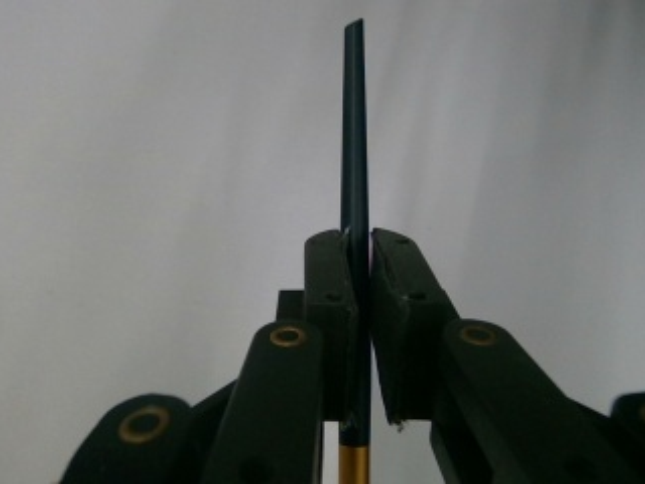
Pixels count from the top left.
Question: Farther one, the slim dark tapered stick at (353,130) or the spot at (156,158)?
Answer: the spot at (156,158)

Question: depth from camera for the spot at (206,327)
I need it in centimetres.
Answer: approximately 20 cm

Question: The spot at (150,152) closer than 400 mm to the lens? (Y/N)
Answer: Y

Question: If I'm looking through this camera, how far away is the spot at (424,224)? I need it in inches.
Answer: approximately 8 in

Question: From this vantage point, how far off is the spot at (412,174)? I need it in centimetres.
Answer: approximately 22 cm

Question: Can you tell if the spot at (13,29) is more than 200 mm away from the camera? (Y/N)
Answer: Y

